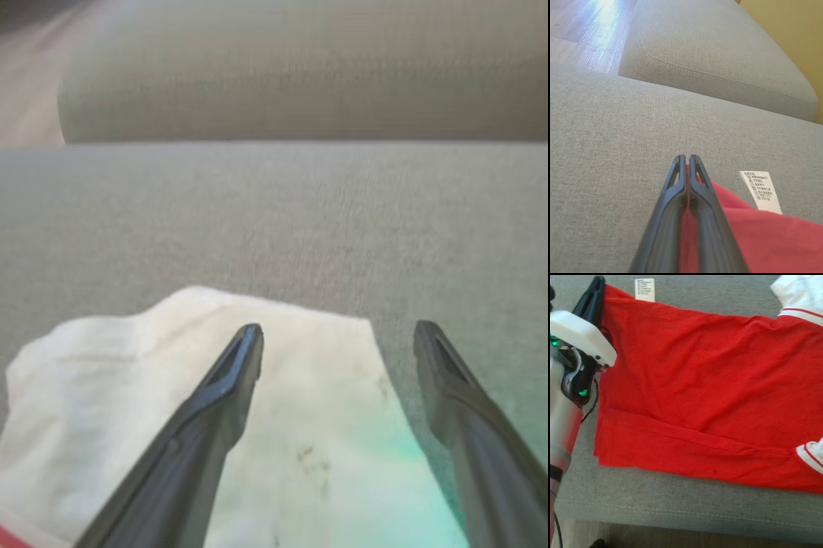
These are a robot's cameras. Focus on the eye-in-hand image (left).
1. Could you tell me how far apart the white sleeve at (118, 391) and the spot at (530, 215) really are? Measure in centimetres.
Approximately 15.5 cm.
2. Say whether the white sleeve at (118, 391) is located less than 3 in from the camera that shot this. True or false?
False.
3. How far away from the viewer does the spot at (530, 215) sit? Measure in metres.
Around 0.131 m.
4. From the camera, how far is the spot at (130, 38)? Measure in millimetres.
That's 412 mm.
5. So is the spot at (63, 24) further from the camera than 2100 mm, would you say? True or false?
False.
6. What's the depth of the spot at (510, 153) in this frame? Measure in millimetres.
I'd say 157 mm.
